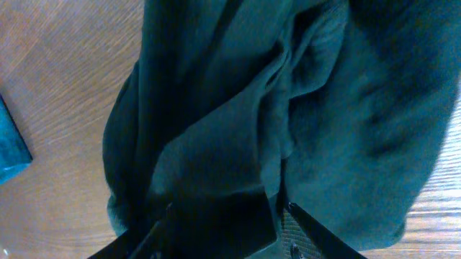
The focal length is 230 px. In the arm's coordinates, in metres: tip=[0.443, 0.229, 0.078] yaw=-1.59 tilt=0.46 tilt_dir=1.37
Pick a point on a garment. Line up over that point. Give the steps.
Garment: at (320, 91)
Where the gripper would land: (281, 141)
Gap right in the image: about 0.024 m
Gap up in the image: about 0.045 m
Image right, in the arm's axes = (cos(yaw), sin(yaw)) = (cos(-1.59), sin(-1.59)) = (-0.019, -1.000)
Image up, in the arm's axes = (-sin(yaw), cos(yaw)) = (1.000, -0.019)
Move = gap right * image right + gap up * image up = 0.024 * (-0.019, -1.000) + 0.045 * (1.000, -0.019) = (0.045, -0.025) m
New position = tip + move = (0.443, 0.229) + (0.045, -0.025) = (0.488, 0.204) m
Length of the move = sqrt(0.045^2 + (-0.025)^2) = 0.051 m
Already lined up (within 0.02 m)? 0.051 >= 0.02, so no
